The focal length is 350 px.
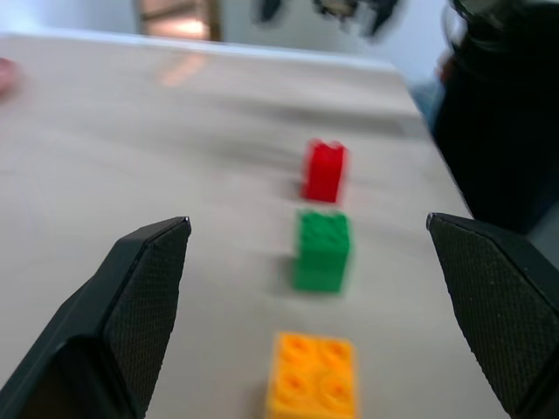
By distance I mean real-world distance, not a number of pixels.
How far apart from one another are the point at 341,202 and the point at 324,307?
0.105 meters

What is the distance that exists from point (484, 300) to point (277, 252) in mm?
159

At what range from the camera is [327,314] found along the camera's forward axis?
0.627ft

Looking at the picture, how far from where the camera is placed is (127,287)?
6.3 cm

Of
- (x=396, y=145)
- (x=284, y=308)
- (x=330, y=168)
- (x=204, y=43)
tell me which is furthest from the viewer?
(x=204, y=43)

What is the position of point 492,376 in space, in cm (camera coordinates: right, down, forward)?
(4.5, 3.5, 7.2)

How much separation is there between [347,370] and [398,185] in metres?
0.210

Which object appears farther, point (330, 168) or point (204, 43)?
point (204, 43)

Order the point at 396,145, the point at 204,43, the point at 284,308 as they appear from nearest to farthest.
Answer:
the point at 284,308
the point at 396,145
the point at 204,43

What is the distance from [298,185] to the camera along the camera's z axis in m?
0.293

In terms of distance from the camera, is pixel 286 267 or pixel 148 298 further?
pixel 286 267

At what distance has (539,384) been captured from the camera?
6.0 cm

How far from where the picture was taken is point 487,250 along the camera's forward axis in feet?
0.244

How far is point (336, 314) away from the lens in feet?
0.628

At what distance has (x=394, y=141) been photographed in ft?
1.252

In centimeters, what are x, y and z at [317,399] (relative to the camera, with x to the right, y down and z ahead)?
(1.3, 6.8, 12.1)

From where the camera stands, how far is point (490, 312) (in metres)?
0.072

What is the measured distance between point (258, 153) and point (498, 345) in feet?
0.927

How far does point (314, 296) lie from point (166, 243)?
133mm

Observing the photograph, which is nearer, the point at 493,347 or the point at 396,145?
the point at 493,347

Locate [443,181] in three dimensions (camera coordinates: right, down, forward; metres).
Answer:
(0.152, -0.026, 0.321)

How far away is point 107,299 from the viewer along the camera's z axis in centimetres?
6.1
